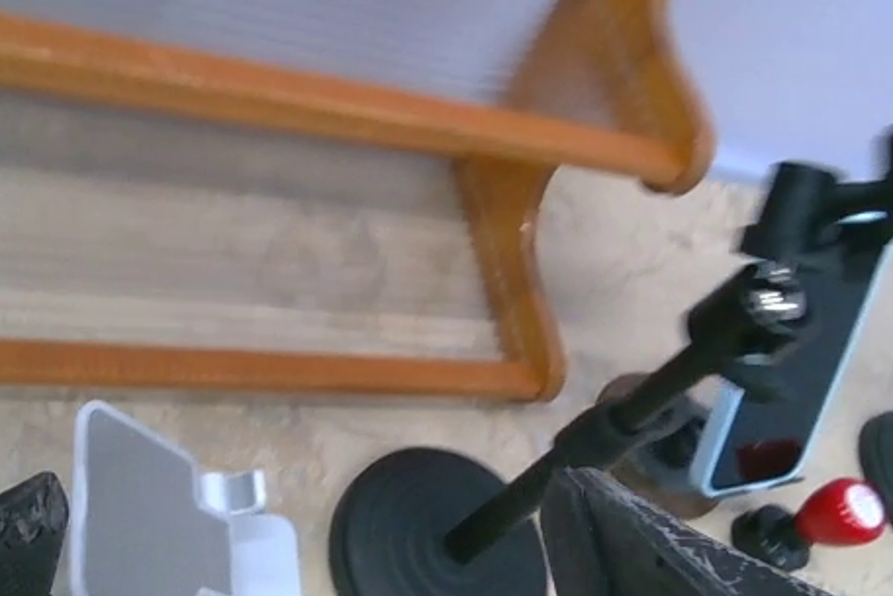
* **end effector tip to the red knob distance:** 39 centimetres
